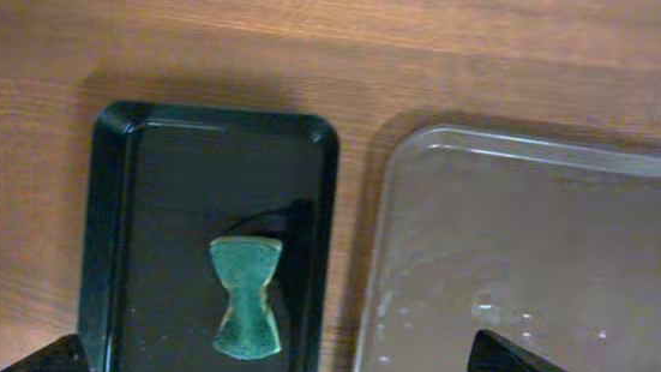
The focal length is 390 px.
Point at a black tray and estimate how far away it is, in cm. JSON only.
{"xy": [205, 173], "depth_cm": 33.2}
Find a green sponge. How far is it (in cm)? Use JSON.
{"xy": [246, 256], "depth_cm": 30.0}
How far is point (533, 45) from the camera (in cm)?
31.8
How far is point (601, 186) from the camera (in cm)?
31.4
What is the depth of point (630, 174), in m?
0.313
